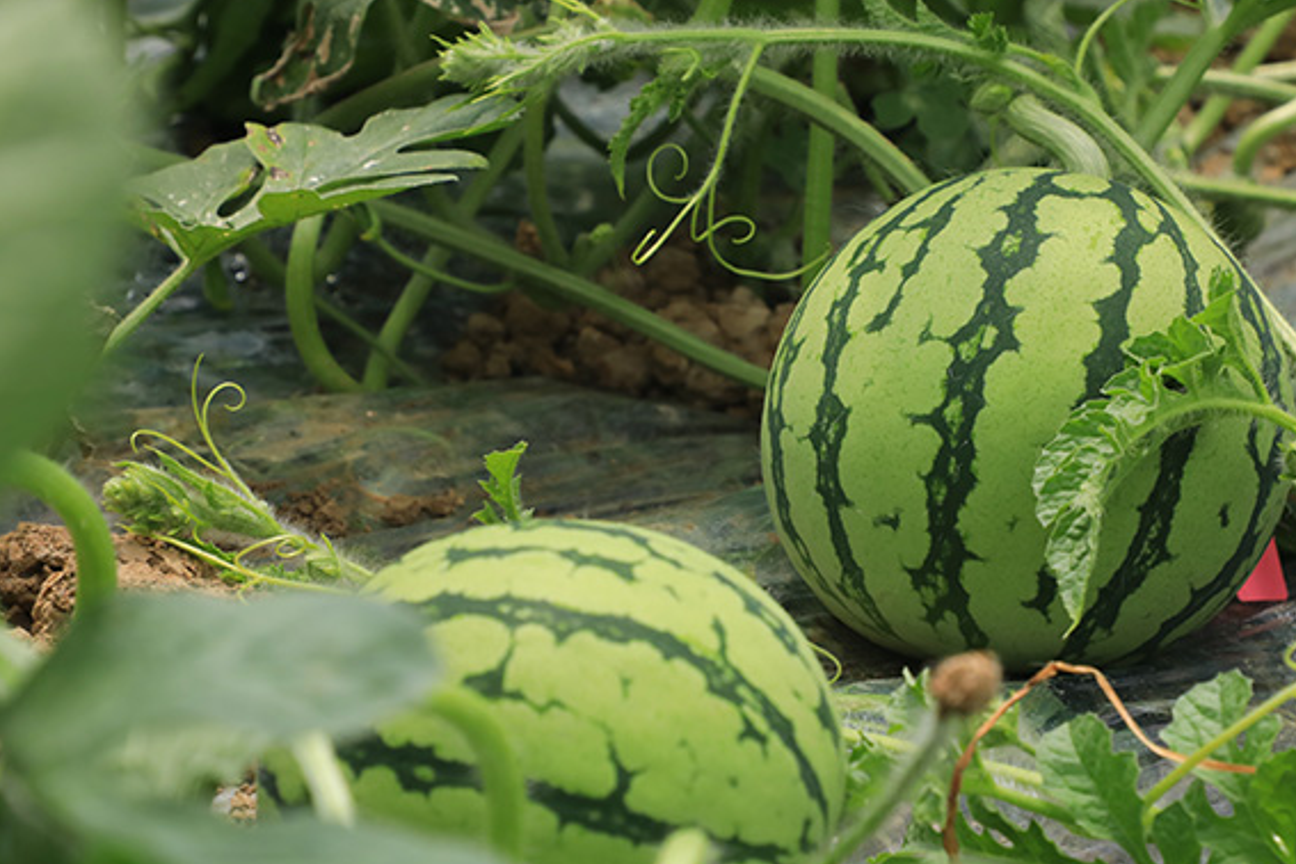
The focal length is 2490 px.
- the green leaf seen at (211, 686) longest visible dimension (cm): 8.9
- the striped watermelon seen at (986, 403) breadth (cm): 19.1
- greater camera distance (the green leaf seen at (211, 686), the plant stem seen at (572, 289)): plant stem
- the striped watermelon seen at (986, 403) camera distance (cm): 86.9
